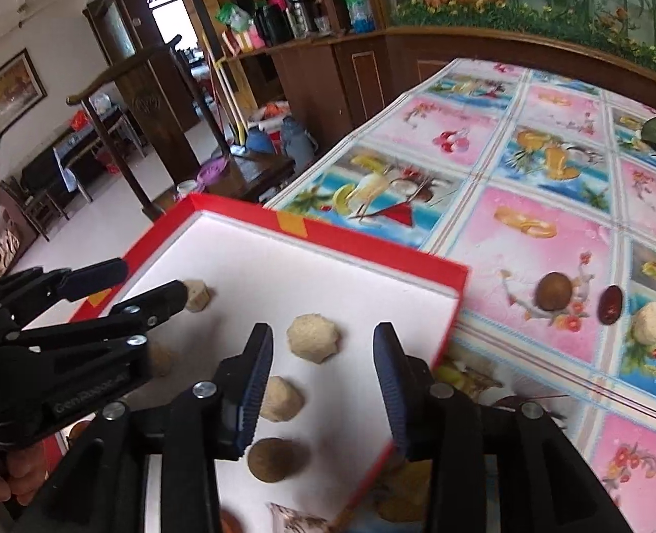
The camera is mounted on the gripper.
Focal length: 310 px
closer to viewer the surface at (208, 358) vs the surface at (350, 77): The surface at (208, 358).
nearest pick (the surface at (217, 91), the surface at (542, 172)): The surface at (542, 172).
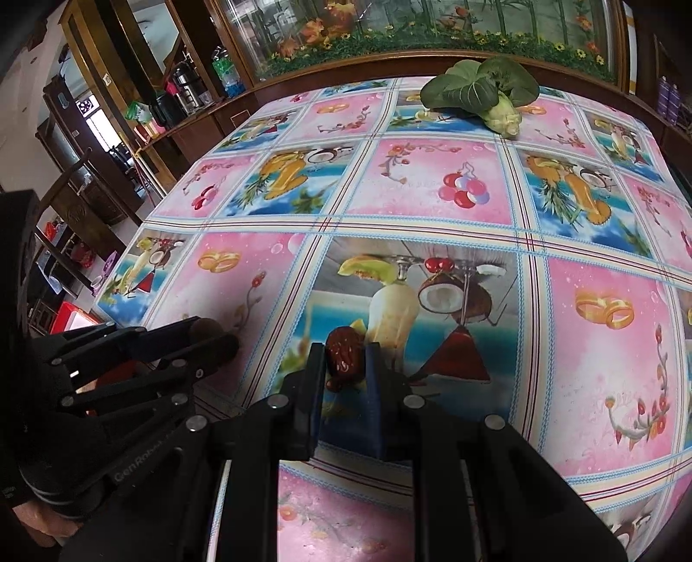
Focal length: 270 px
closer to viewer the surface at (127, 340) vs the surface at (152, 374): The surface at (152, 374).
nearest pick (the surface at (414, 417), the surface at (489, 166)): The surface at (414, 417).
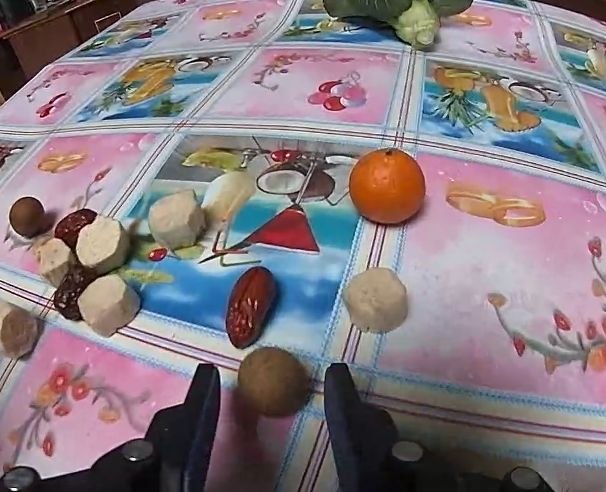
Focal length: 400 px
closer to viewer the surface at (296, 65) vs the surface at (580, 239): The surface at (580, 239).
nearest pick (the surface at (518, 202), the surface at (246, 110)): The surface at (518, 202).
